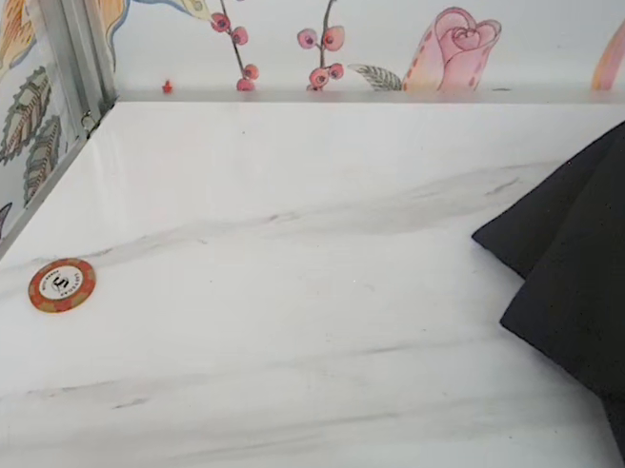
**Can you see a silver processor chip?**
No

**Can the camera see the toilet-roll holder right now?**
No

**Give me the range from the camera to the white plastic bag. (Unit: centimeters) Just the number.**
No white plastic bag in this image

